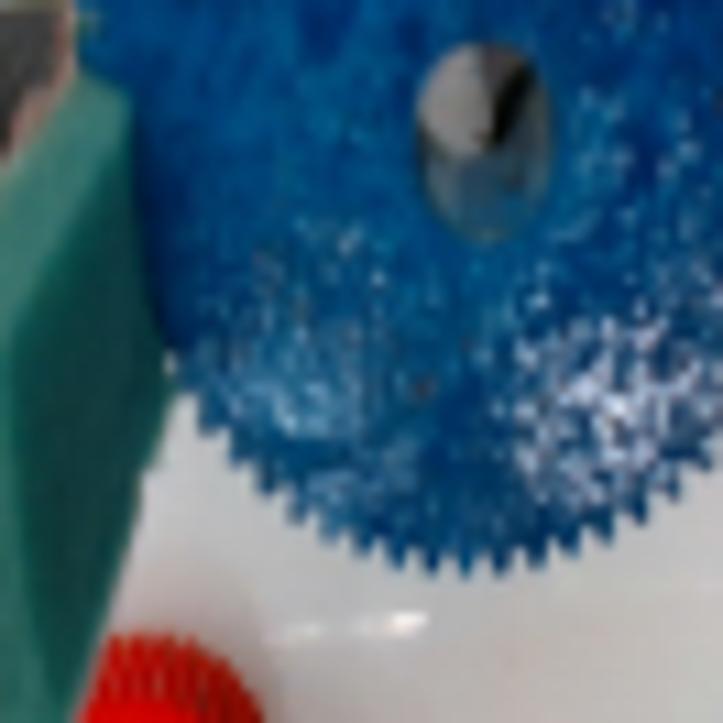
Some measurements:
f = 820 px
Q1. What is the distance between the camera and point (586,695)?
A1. roughly 13.4 in

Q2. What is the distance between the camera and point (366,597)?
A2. roughly 13.2 in

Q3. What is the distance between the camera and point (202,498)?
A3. roughly 13.1 in

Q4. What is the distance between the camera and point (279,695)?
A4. roughly 14.0 in

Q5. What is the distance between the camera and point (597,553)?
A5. roughly 12.6 in

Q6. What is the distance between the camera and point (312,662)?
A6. roughly 13.7 in

